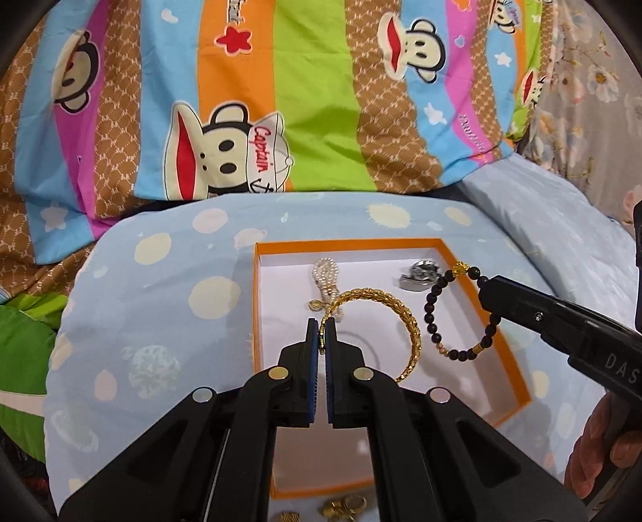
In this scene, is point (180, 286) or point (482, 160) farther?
point (482, 160)

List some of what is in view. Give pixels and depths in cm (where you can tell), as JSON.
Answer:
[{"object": "bedsheet", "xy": [160, 305], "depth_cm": 19.4}, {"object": "orange box", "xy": [505, 345], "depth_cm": 16.4}, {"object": "shiny gold metal bracelet", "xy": [405, 317]}]

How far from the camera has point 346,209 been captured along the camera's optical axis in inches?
13.04

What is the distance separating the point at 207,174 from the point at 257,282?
228 mm

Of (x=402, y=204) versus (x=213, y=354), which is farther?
(x=402, y=204)

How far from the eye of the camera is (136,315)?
18.2 centimetres

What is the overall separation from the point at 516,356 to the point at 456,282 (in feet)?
0.367

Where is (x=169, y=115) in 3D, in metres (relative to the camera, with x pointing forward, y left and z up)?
(0.282, 0.237, 0.227)

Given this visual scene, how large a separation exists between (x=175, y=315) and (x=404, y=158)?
0.418 meters

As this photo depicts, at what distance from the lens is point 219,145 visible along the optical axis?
0.320 meters

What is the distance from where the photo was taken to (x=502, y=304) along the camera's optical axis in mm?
105

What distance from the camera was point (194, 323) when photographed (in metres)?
0.189

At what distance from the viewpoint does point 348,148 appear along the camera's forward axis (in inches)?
16.03

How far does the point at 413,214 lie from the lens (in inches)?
13.61

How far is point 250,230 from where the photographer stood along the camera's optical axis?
28.0 centimetres

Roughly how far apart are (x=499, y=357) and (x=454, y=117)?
553 mm

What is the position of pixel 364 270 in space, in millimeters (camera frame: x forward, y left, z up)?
(253, -45, -10)
